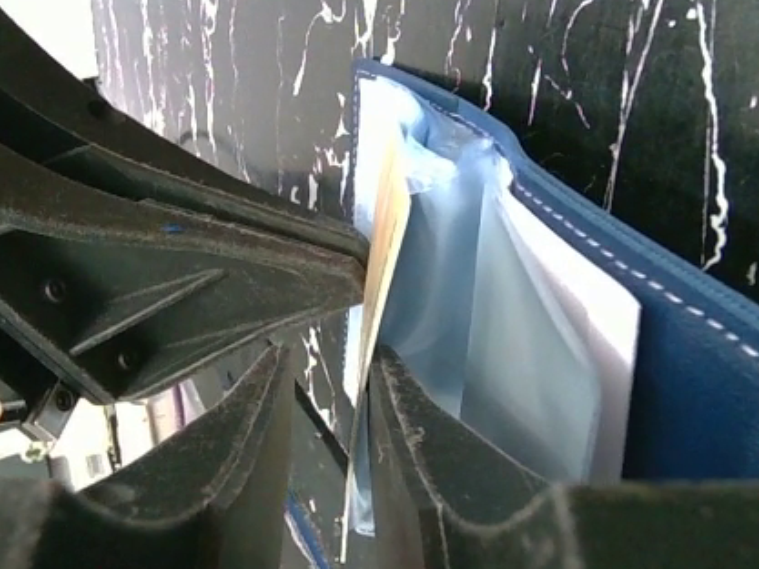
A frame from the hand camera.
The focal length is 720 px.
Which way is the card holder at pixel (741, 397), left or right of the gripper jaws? Right.
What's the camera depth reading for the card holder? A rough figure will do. Roughly 86 millimetres from the viewpoint.
